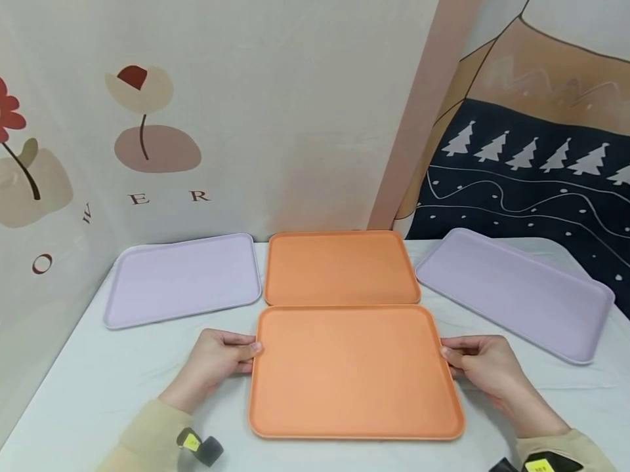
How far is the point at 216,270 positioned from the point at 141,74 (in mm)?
409

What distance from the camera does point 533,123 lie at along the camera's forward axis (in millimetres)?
539

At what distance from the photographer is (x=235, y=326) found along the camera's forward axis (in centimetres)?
55.3

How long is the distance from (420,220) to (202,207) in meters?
0.49

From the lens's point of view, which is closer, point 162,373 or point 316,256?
point 162,373

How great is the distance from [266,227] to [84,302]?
0.40 m

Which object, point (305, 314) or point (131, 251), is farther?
point (131, 251)

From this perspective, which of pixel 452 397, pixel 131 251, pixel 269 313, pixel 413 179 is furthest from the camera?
pixel 131 251

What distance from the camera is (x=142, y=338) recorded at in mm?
538

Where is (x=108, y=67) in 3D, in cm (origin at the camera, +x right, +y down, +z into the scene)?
(-29.4, -26.7, 42.2)

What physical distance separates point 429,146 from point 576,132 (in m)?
0.24

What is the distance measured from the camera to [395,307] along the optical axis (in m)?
0.56

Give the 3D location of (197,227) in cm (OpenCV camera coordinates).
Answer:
(-27.1, -2.2, 69.7)

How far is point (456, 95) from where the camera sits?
20.40 inches

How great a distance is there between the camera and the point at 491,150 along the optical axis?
590 mm

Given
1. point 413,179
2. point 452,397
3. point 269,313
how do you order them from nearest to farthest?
1. point 452,397
2. point 269,313
3. point 413,179

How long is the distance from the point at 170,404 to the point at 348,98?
1.775 ft

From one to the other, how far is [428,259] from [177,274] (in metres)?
0.53

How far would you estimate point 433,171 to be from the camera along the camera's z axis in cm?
63.5

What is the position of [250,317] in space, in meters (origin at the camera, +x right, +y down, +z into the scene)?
(-0.121, 0.168, 0.572)

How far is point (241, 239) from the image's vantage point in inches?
28.29

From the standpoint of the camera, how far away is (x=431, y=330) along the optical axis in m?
0.53
